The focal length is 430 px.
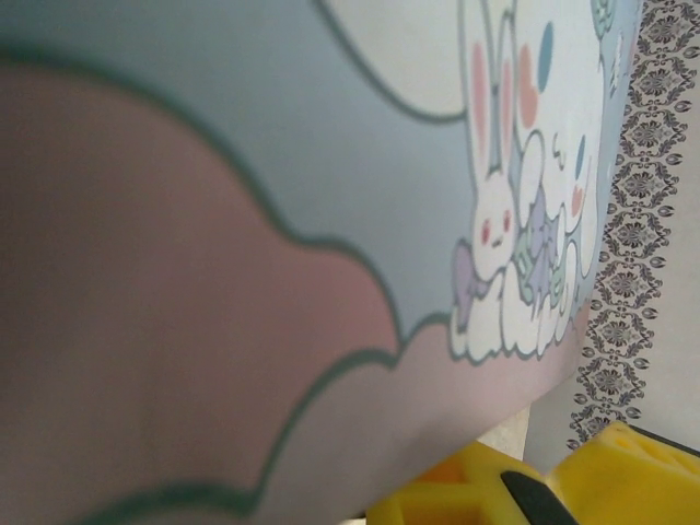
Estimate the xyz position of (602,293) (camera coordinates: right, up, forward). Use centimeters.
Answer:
(31.8, -3.4, 52.2)

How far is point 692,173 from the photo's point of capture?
1.565ft

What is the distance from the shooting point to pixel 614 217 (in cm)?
51.8

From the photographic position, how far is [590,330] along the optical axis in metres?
0.529

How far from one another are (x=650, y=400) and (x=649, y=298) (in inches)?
4.68

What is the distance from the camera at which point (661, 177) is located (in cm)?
49.3

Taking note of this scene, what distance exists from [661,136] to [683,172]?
49 millimetres

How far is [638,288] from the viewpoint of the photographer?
502 millimetres

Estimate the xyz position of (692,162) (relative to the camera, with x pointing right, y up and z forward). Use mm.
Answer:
(393, 116, 477)

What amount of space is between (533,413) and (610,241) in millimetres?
241

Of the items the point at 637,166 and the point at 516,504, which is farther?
the point at 637,166

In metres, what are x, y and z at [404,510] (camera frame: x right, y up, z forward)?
(0.008, -0.033, 0.057)

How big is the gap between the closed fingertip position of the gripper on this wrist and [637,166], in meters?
0.562

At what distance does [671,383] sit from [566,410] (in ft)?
0.387

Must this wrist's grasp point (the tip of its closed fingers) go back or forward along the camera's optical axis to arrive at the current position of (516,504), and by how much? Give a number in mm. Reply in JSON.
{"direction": "back", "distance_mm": 39}

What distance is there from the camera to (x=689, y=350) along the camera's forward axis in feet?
1.554

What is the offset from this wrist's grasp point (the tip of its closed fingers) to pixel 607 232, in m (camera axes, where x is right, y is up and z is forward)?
(0.323, 0.075, 0.427)

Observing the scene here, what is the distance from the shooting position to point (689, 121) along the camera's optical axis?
47.9cm

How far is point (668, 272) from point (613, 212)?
91 mm

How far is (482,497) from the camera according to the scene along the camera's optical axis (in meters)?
0.057

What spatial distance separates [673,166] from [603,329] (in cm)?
20.4

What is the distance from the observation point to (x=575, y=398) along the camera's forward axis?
53.5 cm
